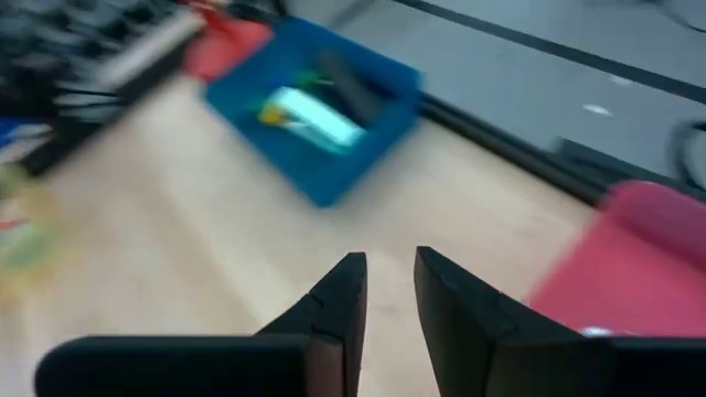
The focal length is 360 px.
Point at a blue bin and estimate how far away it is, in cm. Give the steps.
Position in the image: (298, 158)
Edges: (264, 155), (367, 48)
Size in the image = √((367 − 264)² + (155 − 48)²) = 149 px
True size ≈ 19.0 cm
Distance = focal length × true size ÷ size in the image = 360 × 19.0 ÷ 149 = 45.9 cm
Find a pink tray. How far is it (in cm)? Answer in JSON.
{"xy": [626, 285], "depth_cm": 28.8}
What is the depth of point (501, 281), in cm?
31.8
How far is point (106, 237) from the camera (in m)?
0.48
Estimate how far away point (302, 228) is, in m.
0.41
